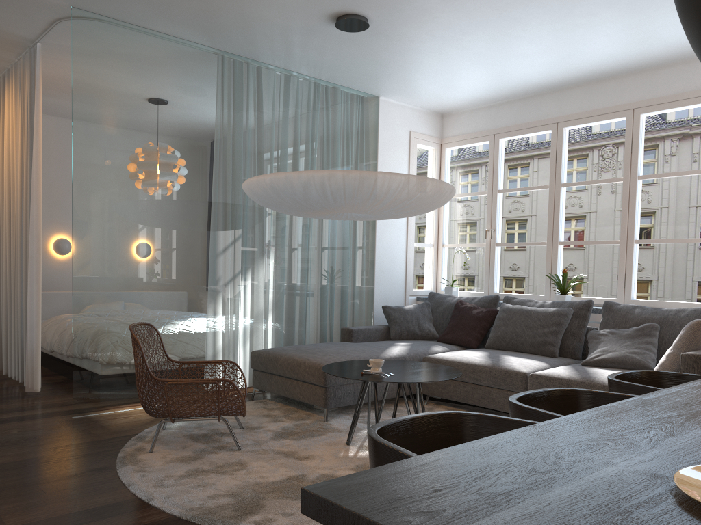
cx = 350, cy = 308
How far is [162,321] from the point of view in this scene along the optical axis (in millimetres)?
4595

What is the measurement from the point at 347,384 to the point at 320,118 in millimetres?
2546

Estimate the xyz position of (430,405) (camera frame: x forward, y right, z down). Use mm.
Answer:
(4837, 643, 777)

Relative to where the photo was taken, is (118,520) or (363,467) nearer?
(118,520)

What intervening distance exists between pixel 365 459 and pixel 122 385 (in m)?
2.05

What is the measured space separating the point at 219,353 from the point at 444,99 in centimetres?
333

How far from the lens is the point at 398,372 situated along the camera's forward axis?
3.56m

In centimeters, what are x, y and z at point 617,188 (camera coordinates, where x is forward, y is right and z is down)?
(5859, 2581, -1159)

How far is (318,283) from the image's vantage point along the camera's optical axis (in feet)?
18.3

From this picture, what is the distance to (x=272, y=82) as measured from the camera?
202 inches

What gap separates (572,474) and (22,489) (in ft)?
8.65

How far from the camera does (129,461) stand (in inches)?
129

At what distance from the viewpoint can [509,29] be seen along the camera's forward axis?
4.25 metres

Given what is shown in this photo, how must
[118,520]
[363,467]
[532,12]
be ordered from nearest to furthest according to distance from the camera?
[118,520] < [363,467] < [532,12]

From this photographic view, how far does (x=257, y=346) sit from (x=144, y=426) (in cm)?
137

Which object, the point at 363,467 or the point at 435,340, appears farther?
the point at 435,340

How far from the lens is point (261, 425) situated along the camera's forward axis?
4.08 m

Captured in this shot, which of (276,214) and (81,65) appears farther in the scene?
(276,214)

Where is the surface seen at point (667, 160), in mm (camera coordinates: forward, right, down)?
(55196, 28868, -13420)

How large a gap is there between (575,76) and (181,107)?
3.32 metres

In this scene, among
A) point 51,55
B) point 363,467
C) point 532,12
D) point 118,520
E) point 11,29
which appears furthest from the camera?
point 51,55

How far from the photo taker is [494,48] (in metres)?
4.61

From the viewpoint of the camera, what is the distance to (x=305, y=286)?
216 inches
